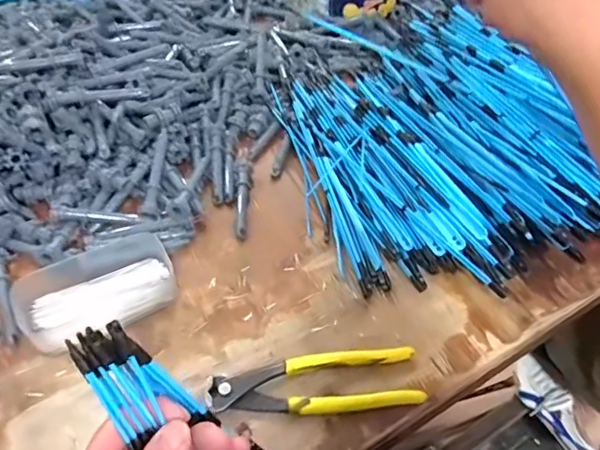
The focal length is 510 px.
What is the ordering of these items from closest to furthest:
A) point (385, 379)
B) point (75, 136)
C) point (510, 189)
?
point (385, 379), point (510, 189), point (75, 136)

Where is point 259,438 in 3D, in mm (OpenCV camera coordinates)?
(-29, 159, 378)

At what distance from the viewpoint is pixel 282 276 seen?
0.474 m

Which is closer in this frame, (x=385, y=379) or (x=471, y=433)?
(x=385, y=379)

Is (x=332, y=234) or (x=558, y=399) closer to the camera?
(x=332, y=234)

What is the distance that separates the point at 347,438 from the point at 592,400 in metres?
0.680

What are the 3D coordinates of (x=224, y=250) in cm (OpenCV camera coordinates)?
(-7.1, 2.4, 49.4)

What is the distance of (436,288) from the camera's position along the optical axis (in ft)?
1.531

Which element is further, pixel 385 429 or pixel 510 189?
pixel 510 189

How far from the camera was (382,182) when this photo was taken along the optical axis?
1.647 feet

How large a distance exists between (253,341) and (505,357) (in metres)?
0.215

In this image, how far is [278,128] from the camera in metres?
0.604

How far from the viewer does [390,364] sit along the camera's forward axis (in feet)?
1.367

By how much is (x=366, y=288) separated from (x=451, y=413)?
0.666 meters

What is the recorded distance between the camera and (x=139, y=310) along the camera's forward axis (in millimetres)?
447

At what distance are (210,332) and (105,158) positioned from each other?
8.74 inches

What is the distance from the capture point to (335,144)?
0.543m

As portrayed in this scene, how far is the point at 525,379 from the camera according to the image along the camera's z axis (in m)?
0.992

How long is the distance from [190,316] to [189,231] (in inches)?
3.67

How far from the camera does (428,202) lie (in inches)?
18.57

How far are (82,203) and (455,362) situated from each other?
1.277ft

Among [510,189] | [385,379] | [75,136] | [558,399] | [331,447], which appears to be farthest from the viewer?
[558,399]

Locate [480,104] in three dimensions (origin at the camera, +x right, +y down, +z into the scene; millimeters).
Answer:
(198, -131, 543)
